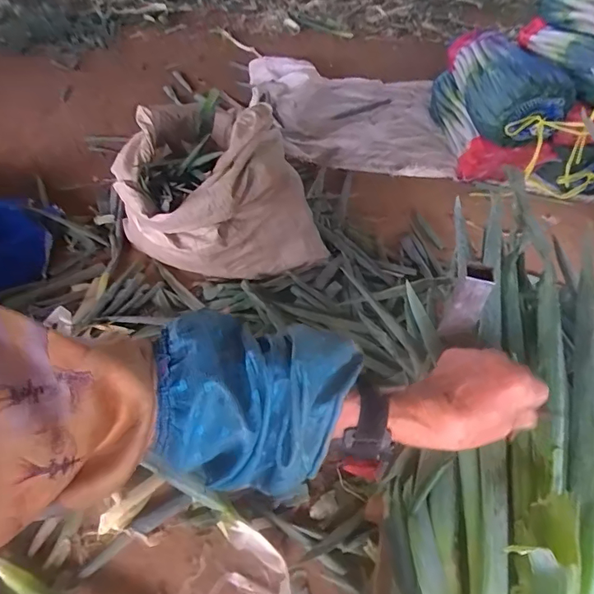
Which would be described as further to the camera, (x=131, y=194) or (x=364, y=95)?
(x=364, y=95)

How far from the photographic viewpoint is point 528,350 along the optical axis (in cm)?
46.3

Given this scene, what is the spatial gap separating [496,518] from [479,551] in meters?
0.03

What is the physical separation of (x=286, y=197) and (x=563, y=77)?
1.09m

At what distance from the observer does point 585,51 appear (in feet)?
5.32

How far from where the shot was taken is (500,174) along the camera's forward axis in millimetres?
1680

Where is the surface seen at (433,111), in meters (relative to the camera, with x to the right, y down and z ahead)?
(0.635, -0.860, 2.156)

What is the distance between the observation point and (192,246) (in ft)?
3.52

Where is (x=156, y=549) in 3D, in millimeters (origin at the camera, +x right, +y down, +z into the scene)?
(-234, 420, 774)

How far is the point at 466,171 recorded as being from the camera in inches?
68.38

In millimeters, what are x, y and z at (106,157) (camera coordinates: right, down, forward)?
(-773, -566, 1886)

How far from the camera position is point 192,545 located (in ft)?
2.56

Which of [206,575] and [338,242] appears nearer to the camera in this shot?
[206,575]

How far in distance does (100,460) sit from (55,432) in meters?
0.06

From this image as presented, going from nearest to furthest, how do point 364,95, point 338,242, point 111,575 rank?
point 111,575 → point 338,242 → point 364,95

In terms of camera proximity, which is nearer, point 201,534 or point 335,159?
point 201,534

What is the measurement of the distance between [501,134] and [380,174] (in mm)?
433

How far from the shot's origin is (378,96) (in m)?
2.22

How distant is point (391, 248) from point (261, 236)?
49.0 centimetres

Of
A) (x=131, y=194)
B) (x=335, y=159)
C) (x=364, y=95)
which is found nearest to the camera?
(x=131, y=194)

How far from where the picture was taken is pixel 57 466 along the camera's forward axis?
0.25 metres

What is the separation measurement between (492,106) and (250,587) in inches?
63.65

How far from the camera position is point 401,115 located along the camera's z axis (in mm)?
2126
